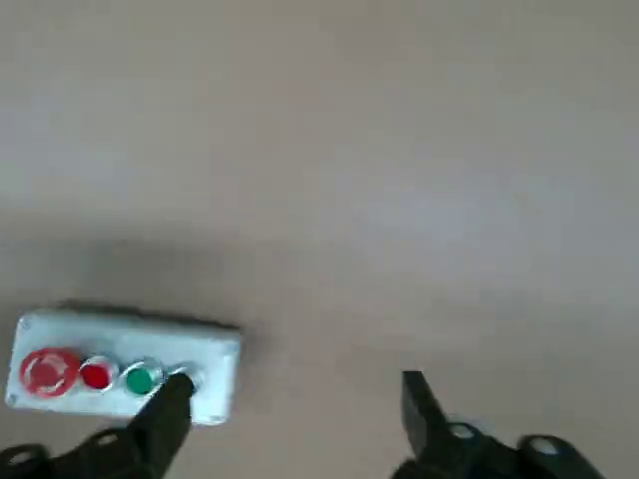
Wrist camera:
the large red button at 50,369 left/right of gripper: Left
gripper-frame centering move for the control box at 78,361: Left 18.1 centimeters, down 5.6 centimeters
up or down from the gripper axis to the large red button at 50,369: Down
